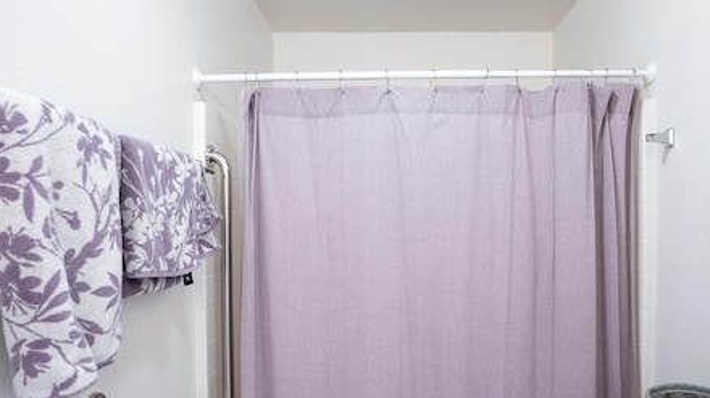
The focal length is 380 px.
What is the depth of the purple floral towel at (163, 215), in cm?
85.1
